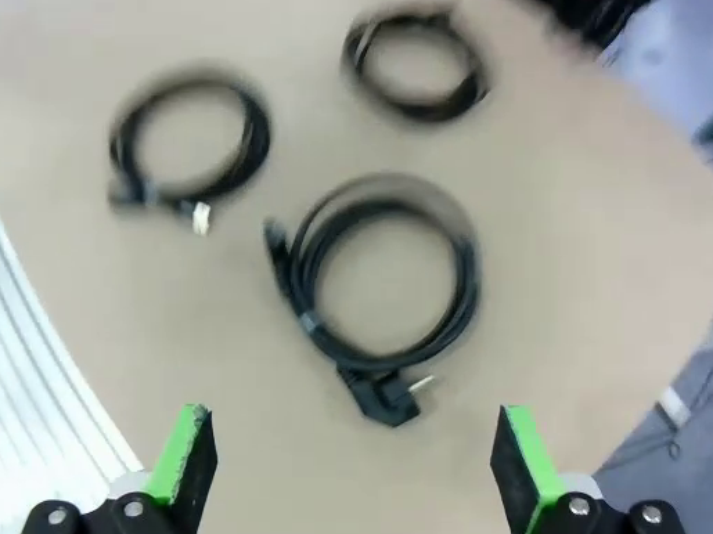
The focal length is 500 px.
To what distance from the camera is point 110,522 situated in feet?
0.28

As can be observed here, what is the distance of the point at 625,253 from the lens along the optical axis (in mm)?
400

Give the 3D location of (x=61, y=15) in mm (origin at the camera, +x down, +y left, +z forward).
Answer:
(-329, 371, 503)

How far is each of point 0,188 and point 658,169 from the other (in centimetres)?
66.7

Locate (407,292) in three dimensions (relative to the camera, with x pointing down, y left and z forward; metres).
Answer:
(0.020, -0.040, 0.388)

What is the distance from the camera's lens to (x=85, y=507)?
1.505 feet

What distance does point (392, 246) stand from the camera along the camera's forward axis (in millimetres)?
399

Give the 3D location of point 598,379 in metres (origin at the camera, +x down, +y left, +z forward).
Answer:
(0.089, -0.198, 0.367)

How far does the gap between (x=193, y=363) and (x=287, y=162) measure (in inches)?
7.33

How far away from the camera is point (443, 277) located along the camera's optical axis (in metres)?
0.39

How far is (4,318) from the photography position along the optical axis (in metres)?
0.53

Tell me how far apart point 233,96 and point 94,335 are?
0.821ft

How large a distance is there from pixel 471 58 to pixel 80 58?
42.4 cm

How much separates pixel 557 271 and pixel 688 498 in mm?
1229

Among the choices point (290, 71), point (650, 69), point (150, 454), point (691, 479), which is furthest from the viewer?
point (650, 69)

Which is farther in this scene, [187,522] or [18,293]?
[18,293]

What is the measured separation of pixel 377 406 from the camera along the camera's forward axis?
0.34 metres

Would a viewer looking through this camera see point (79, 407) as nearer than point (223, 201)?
No

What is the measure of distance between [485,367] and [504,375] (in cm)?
1.7

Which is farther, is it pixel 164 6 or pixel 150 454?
pixel 164 6

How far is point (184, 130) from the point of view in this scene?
436 mm

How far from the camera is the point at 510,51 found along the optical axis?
468 millimetres

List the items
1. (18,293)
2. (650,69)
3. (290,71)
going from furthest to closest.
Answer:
(650,69) → (18,293) → (290,71)
